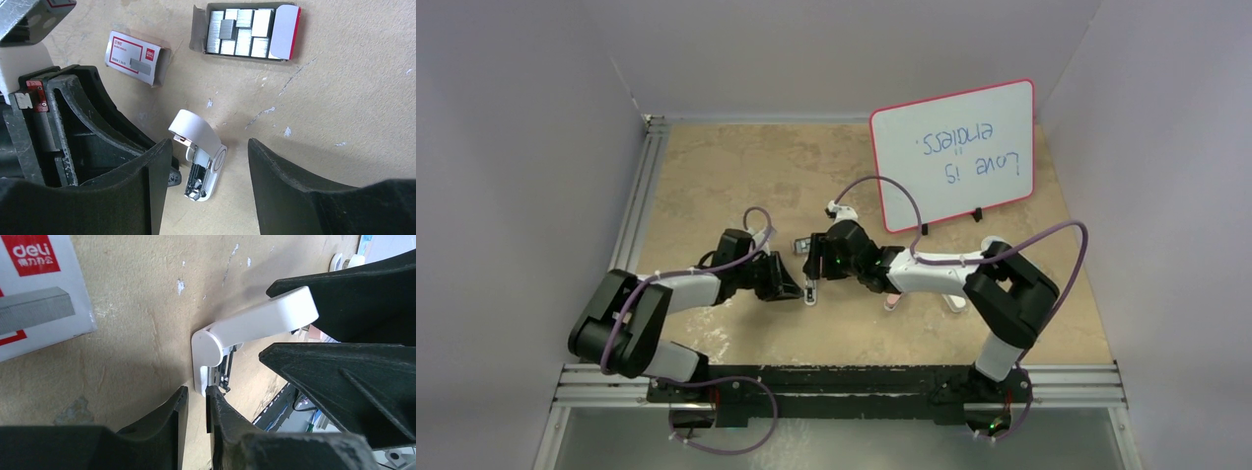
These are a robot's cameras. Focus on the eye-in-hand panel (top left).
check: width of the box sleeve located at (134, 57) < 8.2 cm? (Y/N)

Y.

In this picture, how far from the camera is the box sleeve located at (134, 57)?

That's 20.5 cm.

